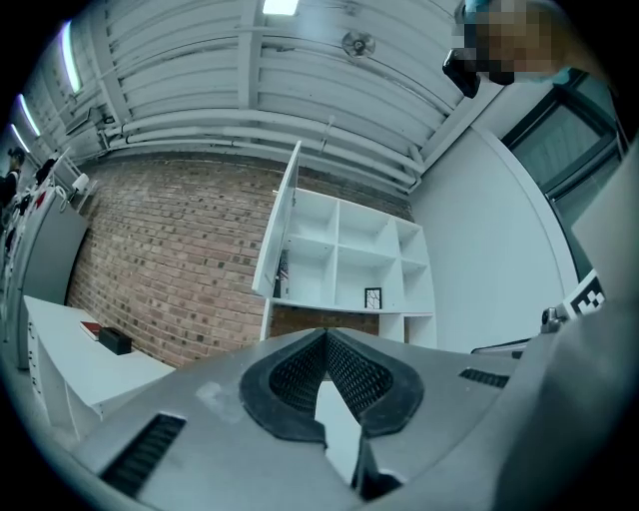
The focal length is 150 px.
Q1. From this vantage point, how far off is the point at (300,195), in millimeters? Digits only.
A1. 866

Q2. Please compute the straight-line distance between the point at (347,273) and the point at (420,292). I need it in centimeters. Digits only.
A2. 53.7

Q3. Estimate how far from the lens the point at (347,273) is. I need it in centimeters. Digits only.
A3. 99.1

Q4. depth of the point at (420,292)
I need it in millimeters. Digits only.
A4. 924

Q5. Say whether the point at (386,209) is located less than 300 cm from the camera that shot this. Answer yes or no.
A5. yes

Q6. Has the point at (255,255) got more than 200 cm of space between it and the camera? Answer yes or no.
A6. no

